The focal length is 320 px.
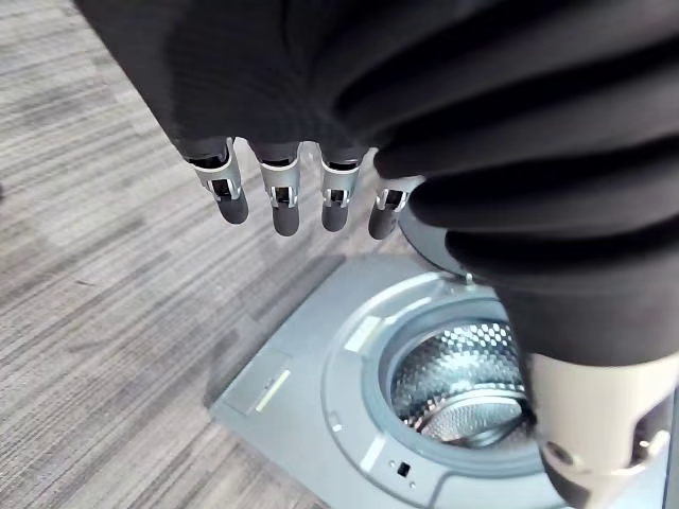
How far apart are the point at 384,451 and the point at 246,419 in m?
0.240

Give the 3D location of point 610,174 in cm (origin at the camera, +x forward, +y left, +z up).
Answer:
(5.1, -4.2, 1.5)

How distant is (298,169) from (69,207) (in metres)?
0.493

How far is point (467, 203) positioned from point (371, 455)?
1.370 feet

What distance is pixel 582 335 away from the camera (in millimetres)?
85

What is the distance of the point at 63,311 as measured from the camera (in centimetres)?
46.6

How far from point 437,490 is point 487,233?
378 mm

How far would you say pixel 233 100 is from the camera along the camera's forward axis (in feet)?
0.248

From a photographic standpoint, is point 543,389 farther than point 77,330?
No

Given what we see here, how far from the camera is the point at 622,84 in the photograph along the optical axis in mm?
46

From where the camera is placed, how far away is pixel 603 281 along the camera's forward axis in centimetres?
6.6

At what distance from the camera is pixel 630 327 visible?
79 mm

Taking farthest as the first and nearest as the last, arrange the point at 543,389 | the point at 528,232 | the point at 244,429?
1. the point at 244,429
2. the point at 543,389
3. the point at 528,232

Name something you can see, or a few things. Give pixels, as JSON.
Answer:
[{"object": "drum", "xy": [467, 385]}]

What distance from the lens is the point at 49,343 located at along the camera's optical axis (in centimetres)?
45.8

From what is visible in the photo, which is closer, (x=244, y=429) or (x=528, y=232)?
(x=528, y=232)

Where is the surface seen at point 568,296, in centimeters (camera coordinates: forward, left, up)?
(7.7, -5.2, -0.7)

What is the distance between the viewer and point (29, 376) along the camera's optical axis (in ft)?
1.458
